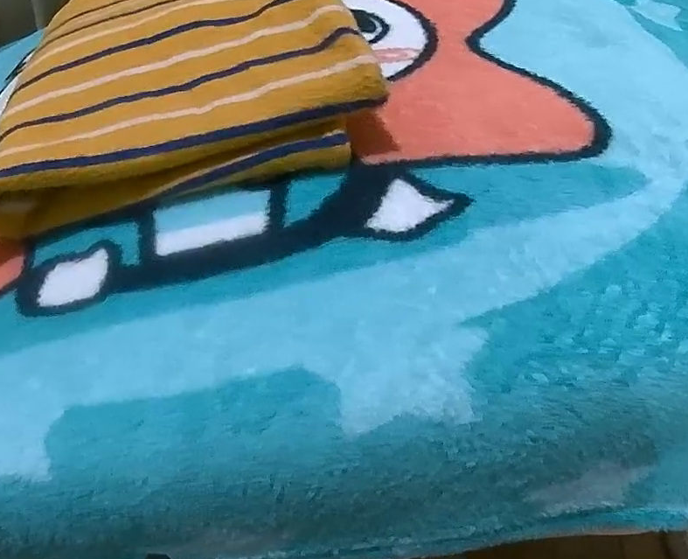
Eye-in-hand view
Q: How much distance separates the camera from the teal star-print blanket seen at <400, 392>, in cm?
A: 18cm
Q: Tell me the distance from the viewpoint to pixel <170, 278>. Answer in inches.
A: 9in
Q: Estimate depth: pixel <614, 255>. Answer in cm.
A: 21cm
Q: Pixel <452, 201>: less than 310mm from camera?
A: Yes
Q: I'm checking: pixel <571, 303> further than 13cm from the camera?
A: Yes
